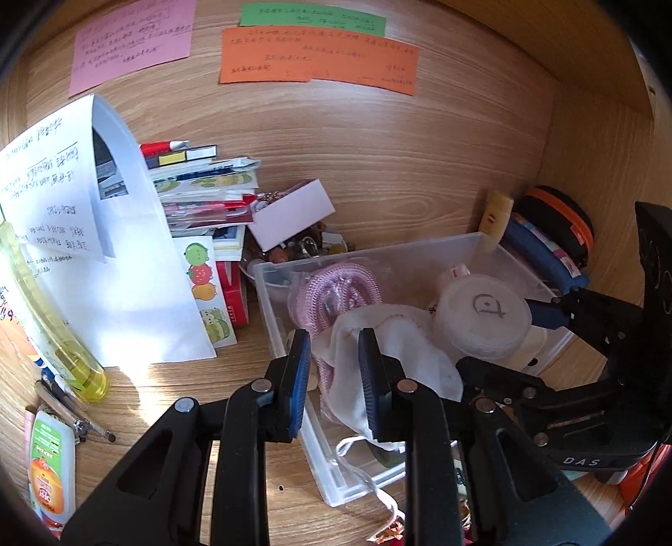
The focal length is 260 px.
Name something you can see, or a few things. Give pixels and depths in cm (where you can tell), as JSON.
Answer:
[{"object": "white cloth pouch", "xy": [403, 352], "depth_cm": 12.5}, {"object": "bin stand white papers", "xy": [125, 294], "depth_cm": 13.8}, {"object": "round frosted container", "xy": [483, 319], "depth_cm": 13.4}, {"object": "yellow bottle", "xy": [54, 319]}, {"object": "clear plastic bin", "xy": [269, 294]}, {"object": "orange-green tube", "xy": [51, 466]}]

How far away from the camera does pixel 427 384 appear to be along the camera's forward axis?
0.113 meters

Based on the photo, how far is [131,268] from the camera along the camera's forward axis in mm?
129

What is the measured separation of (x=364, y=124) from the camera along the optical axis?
24.7 cm

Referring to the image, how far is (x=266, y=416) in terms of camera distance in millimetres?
69

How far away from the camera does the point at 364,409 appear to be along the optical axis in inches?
4.28

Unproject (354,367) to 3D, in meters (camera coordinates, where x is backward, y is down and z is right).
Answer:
(-0.122, 0.047, 0.009)

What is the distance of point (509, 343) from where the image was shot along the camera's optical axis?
123mm

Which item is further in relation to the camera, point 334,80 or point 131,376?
point 334,80

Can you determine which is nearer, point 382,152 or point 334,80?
point 334,80

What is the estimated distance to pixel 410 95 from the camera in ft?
0.772

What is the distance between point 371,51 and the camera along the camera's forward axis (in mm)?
193

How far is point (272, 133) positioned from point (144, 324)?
0.691 feet

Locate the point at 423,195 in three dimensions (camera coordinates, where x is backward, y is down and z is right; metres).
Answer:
(-0.329, -0.104, 0.120)

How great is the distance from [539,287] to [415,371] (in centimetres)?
19.2

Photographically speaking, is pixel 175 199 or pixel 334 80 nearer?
pixel 175 199

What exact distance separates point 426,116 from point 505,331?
259mm

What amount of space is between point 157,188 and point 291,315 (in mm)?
131
